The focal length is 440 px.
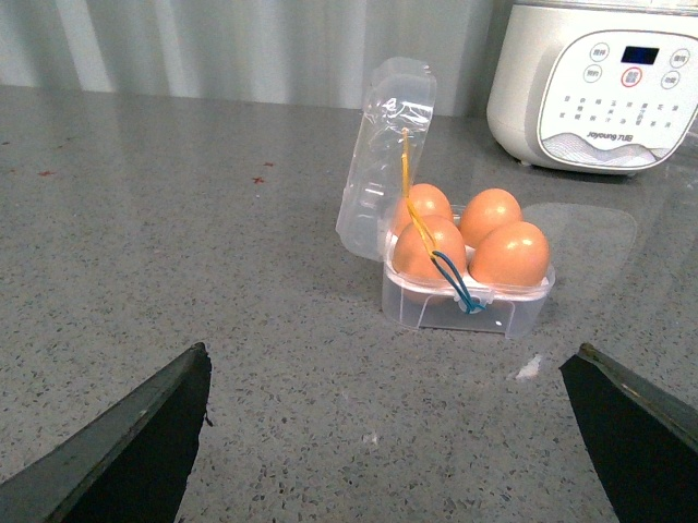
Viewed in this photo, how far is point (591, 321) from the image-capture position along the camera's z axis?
275mm

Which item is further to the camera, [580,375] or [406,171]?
[406,171]

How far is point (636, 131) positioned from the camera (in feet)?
1.45

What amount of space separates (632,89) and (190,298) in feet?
1.47

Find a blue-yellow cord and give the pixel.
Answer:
[454,279]

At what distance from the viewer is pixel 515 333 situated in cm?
25.6

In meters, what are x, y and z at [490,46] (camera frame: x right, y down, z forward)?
(0.217, -0.339, 0.660)

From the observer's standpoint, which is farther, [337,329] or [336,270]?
[336,270]

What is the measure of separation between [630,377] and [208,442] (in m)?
0.17

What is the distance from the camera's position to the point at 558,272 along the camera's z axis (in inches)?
12.76

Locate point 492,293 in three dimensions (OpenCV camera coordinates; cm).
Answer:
(7.8, 1.4, 23.6)

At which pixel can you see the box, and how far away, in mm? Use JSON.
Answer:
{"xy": [436, 307], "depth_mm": 247}

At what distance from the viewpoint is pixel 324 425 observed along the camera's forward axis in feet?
0.65

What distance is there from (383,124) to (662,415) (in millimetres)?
151

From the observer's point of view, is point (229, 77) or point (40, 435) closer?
point (40, 435)

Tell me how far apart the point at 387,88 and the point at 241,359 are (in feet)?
0.50

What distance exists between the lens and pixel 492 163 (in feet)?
1.72

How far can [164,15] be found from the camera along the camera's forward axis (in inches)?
26.41

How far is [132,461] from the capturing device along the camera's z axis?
7.0 cm
